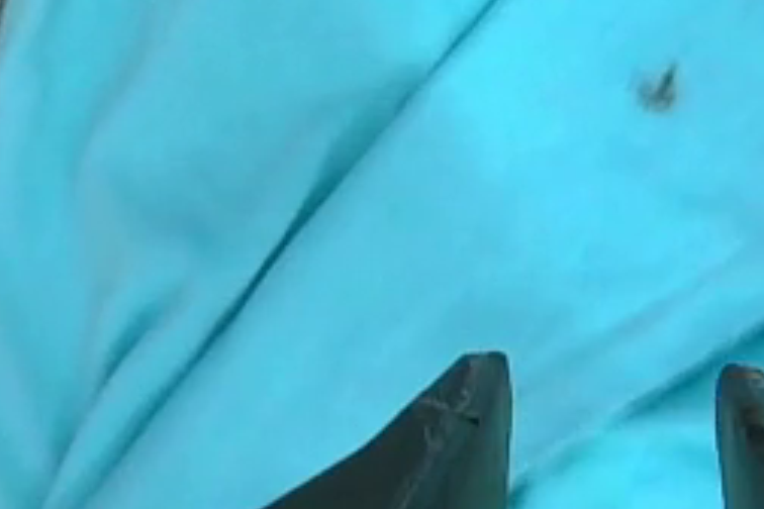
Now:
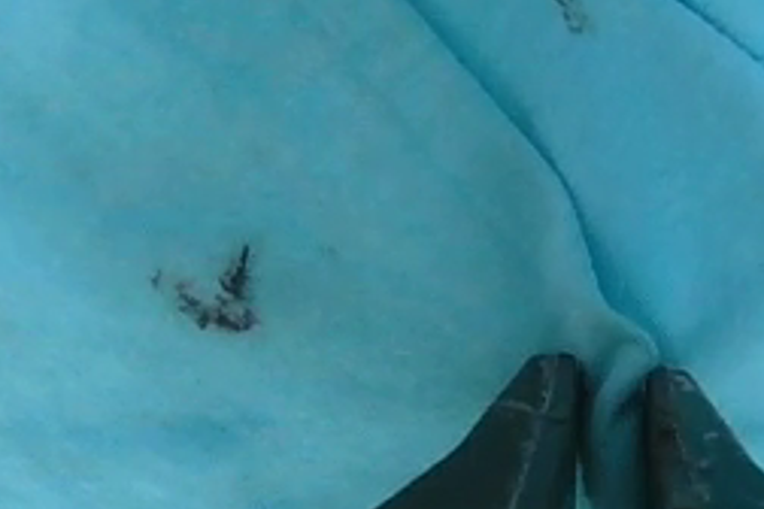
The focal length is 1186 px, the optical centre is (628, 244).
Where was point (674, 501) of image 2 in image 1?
on the gripper
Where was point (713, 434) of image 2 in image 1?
on the gripper
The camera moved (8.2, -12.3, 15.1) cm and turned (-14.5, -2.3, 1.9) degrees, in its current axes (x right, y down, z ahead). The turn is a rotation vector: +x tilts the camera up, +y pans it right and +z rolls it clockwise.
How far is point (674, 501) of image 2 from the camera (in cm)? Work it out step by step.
In image 1: it moves with the camera, so can't triangulate
Depth by eye ~ 10.2 cm
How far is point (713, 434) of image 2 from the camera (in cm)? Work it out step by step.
In image 1: it moves with the camera, so can't triangulate
Depth by eye ~ 11.7 cm
